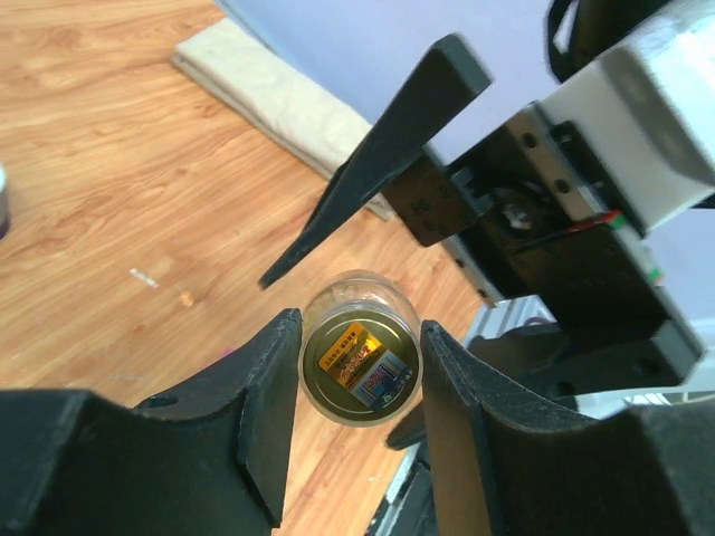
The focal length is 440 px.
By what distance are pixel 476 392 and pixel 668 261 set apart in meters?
0.668

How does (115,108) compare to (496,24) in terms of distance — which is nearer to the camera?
(115,108)

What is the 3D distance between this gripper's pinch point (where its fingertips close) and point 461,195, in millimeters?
74

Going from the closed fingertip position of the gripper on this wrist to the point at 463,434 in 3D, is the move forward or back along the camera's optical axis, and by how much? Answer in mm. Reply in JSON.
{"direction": "back", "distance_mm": 65}

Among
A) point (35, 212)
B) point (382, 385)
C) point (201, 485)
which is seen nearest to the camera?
point (201, 485)

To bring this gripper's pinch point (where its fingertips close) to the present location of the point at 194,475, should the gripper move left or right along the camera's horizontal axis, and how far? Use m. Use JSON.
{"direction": "left", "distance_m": 0.022}

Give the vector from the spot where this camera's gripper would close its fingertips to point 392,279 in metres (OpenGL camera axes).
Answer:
(0.036, 0.009, -0.400)

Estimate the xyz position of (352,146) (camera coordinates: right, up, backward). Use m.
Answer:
(-0.016, 0.170, -0.594)

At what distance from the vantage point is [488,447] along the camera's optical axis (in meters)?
0.069

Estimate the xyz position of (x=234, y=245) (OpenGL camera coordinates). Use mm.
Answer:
(-134, 28, -449)

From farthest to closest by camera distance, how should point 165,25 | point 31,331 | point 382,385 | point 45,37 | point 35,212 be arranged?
point 165,25
point 45,37
point 35,212
point 31,331
point 382,385

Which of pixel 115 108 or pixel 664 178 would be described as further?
pixel 115 108

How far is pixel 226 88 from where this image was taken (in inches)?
20.75

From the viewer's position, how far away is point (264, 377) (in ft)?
0.297

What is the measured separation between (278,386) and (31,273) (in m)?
0.336

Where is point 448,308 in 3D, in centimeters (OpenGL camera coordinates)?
(11.1, -4.8, -57.8)

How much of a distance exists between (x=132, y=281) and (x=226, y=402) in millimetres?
352

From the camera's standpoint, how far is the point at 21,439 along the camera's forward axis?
0.032m

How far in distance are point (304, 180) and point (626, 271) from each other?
0.450 meters

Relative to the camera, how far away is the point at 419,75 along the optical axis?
140mm

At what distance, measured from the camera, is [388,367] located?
136mm

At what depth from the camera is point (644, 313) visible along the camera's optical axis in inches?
6.09

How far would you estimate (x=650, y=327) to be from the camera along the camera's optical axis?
0.494 feet

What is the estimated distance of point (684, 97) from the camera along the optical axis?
0.325ft

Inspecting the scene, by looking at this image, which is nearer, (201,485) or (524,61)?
(201,485)

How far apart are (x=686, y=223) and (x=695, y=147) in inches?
23.05

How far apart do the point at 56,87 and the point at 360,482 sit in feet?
1.585
